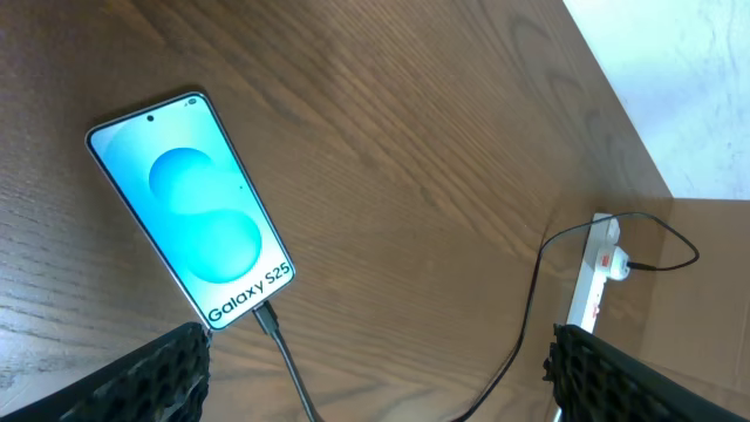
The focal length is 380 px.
- Work out how long the phone is. A rough figure will do.
- about 6 in
- 1 in of clearance, enough for the phone? (Y/N)
- N
- Of the two, the charger and the phone, which is closest to the camera?
- the phone
